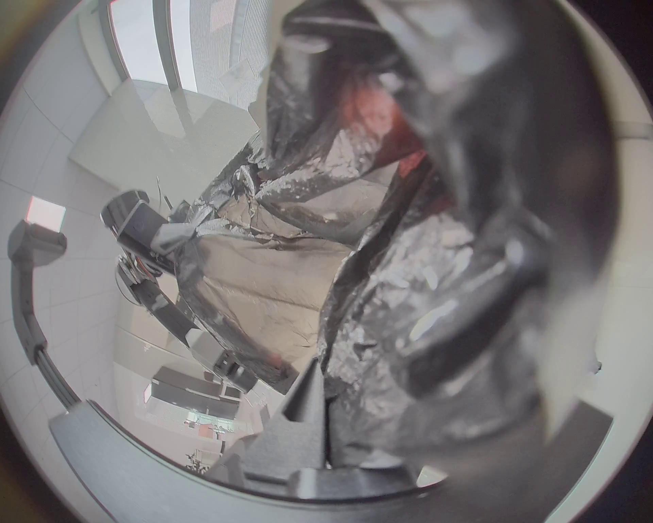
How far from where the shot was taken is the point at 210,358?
37.3cm

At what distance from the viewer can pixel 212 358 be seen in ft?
1.228

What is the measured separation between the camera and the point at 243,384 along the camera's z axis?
0.404 meters

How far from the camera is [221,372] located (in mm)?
377
